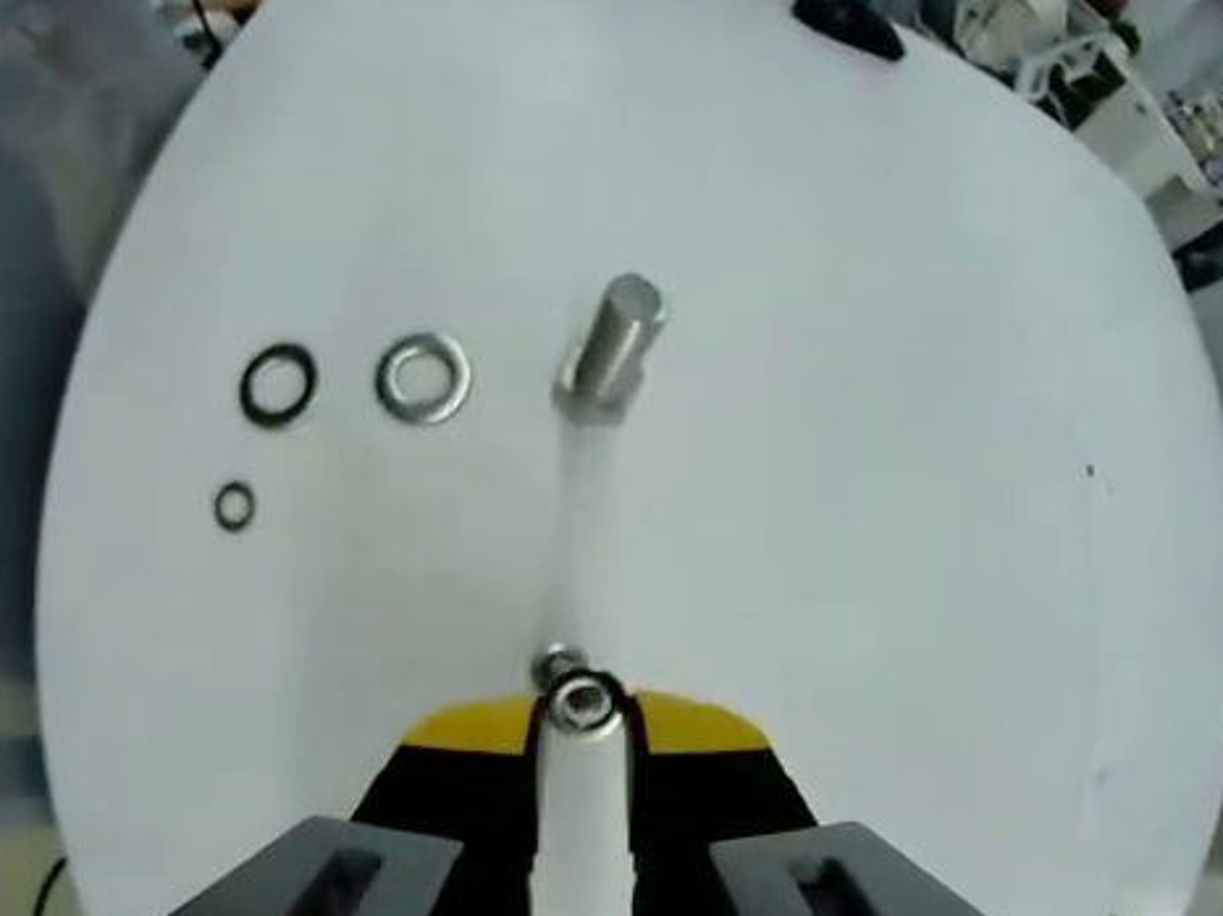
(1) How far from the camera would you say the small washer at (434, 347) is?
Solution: approx. 8.1 in
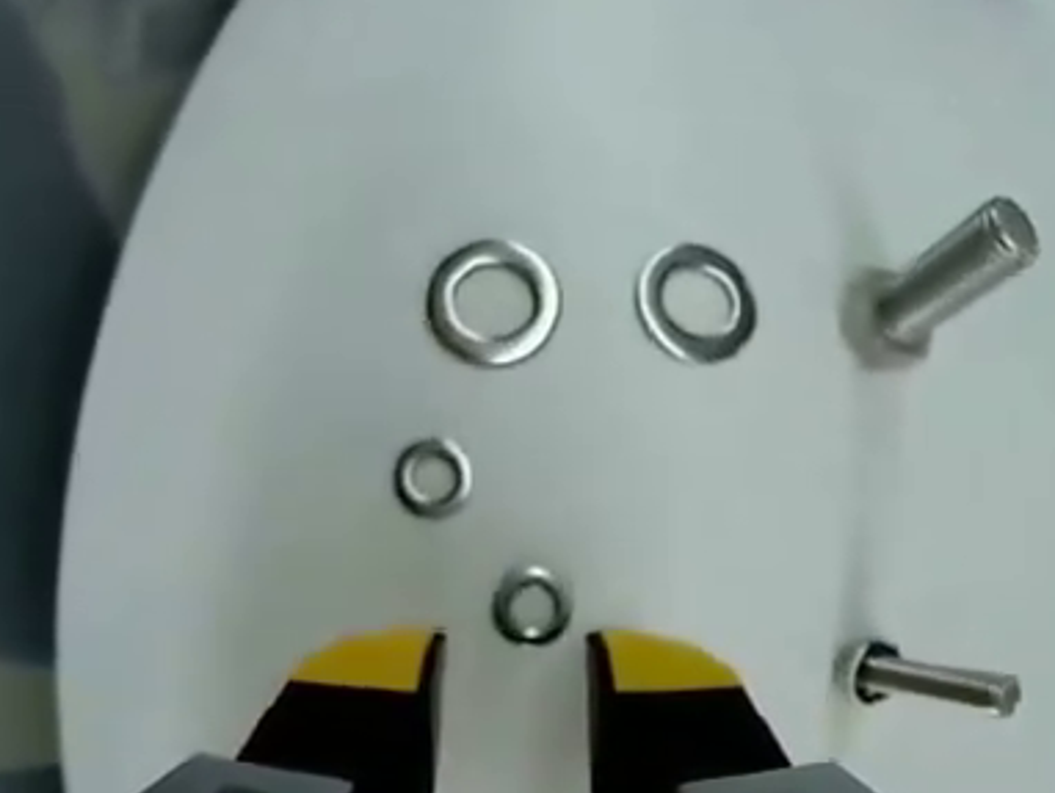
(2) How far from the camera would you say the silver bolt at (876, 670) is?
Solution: approx. 4.6 in
